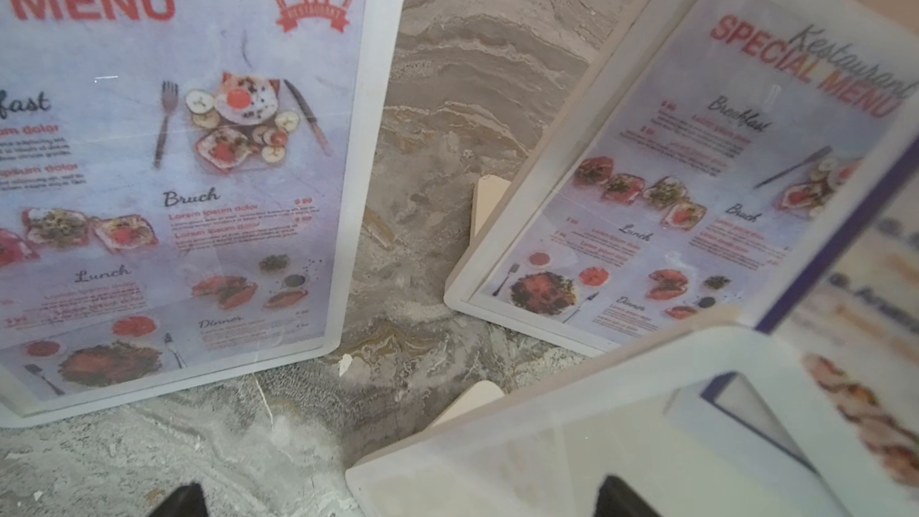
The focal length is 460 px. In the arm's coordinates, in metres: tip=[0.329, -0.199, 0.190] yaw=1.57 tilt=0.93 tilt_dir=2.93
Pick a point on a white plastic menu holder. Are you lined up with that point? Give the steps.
White plastic menu holder: at (78, 77)
Spot straight below the gripper: (315, 477)
Offset right in the picture ~ -0.079 m
Offset up in the picture ~ 0.085 m
Picture right, in the arm's axes = (cos(yaw), sin(yaw)) = (cos(1.57), sin(1.57)) = (0.001, 1.000)
Picture up, in the arm's axes = (-sin(yaw), cos(yaw)) = (-1.000, 0.001)
Move = offset right * picture right + offset up * picture up = -0.079 * (0.001, 1.000) + 0.085 * (-1.000, 0.001) = (-0.085, -0.079) m
New position = tip + move = (0.329, -0.199) + (-0.085, -0.079) = (0.244, -0.278) m
Length of the move = sqrt((-0.085)**2 + (-0.079)**2) = 0.116 m
Lined up (within 0.02 m)? 0.116 >= 0.02, so no
